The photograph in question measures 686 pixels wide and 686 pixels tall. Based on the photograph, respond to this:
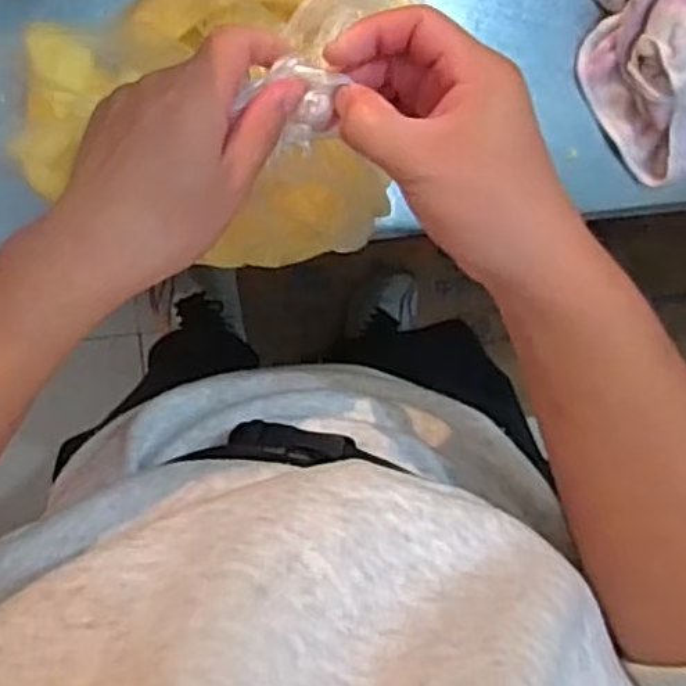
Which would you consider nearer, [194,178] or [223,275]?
[194,178]

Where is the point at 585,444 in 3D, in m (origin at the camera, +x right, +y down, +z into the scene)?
(0.086, 0.033, 0.330)

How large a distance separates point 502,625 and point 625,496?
7.9cm

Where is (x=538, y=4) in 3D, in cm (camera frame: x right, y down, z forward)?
(12.3, -21.4, 49.9)

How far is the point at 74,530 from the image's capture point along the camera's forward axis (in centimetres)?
36.1

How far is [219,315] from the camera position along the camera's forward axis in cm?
122.7

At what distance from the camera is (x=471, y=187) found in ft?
0.988

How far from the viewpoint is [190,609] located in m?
0.257

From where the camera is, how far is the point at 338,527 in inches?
11.70

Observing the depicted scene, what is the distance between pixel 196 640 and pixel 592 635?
0.512 ft

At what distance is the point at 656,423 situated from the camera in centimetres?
31.4

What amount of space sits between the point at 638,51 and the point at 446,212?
27.2 centimetres

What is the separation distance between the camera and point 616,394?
313mm

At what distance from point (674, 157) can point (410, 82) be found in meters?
0.258

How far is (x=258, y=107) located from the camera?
1.043ft

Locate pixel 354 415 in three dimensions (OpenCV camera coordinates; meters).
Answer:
(0.003, 0.034, 0.440)

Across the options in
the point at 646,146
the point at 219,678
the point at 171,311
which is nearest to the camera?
the point at 219,678

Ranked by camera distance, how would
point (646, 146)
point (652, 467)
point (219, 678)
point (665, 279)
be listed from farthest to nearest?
point (665, 279) → point (646, 146) → point (652, 467) → point (219, 678)

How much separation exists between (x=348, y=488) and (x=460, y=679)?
0.250 feet

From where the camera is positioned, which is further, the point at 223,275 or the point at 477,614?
the point at 223,275

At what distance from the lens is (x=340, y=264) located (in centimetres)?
128.3

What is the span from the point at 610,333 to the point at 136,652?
0.621ft

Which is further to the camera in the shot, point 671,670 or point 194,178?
point 671,670
